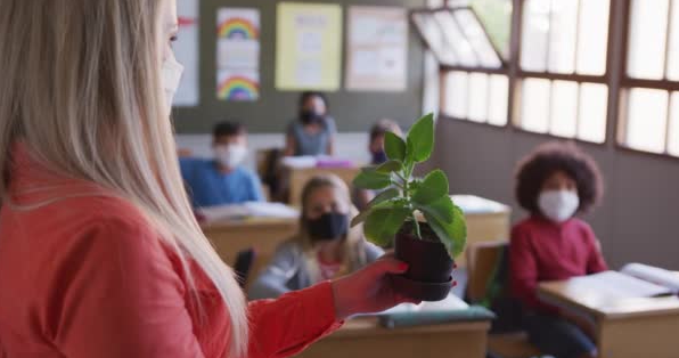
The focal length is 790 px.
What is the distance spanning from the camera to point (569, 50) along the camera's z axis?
6430 mm

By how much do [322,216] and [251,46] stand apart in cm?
505

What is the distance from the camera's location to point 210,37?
796 cm

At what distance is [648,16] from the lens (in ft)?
17.9

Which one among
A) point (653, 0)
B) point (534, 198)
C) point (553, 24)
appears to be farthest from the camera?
point (553, 24)

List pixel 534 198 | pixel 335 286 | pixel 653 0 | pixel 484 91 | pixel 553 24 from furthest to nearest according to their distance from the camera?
pixel 484 91, pixel 553 24, pixel 653 0, pixel 534 198, pixel 335 286

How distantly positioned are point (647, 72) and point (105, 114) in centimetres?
526

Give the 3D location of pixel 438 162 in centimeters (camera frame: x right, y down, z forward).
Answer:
(111, -19, 885)

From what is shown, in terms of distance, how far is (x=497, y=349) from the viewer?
3.46m

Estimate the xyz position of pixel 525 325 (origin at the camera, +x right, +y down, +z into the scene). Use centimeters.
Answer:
(85, 67, 358)

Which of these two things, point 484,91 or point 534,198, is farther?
point 484,91

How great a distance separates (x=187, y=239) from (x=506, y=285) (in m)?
3.09

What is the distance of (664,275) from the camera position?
10.8 feet

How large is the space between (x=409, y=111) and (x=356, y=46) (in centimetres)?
98

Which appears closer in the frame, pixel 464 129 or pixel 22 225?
pixel 22 225

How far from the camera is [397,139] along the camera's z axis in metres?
1.26

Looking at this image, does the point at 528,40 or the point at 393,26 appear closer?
the point at 528,40

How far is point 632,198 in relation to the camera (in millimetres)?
5574

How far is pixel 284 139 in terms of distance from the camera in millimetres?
8352

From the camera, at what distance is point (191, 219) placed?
2.93ft

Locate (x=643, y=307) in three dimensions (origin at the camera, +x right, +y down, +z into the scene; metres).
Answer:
(1.13, 0.48, 2.93)

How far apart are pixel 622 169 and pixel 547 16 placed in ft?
5.60

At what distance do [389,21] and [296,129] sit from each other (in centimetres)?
187
